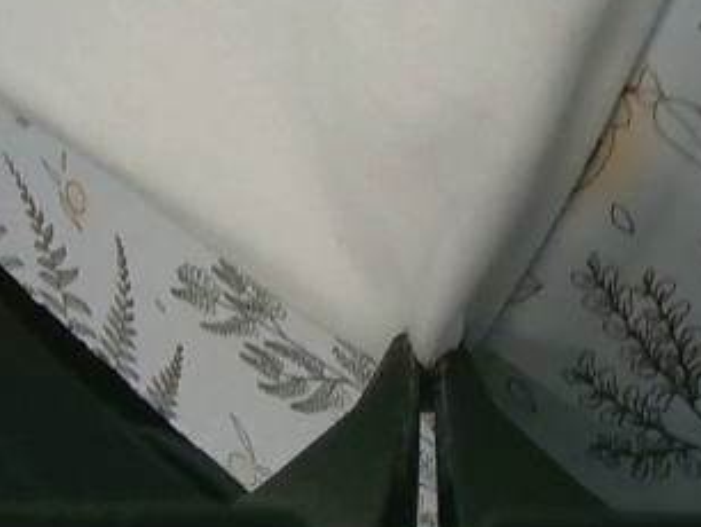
Give me the difference in range between the spot at pixel x=1, y=232 and the spot at pixel x=436, y=83, the first being farther.
A: 4.3 inches
B: 8.0 inches
C: 14.7 inches
D: 2.4 inches
=> A
the spot at pixel x=3, y=411 vs the spot at pixel x=379, y=191, which is further away
A: the spot at pixel x=3, y=411
B: the spot at pixel x=379, y=191
=> A
Could you figure out which of the spot at pixel x=683, y=383 and the spot at pixel x=131, y=1 is farther away?
A: the spot at pixel x=683, y=383
B: the spot at pixel x=131, y=1
=> B
In three-dimensional space, how far apart are the spot at pixel x=1, y=232 and the spot at pixel x=131, y=1?
A: 3.8 inches
B: 1.7 inches
=> A
Kindly provide the distance between the spot at pixel x=379, y=191 and the spot at pixel x=683, y=383.
A: 0.5 inches
B: 2.2 inches
C: 1.1 inches
D: 0.3 inches
=> B
Can you tell how far the spot at pixel x=85, y=108 is from the camera?
A: 13.8 inches
B: 3.8 inches
C: 26.5 inches
D: 7.2 inches
=> D
What is the true 3D distance from the spot at pixel x=436, y=83 to the spot at pixel x=3, y=411?
A: 7.7 inches
B: 3.6 inches
=> A
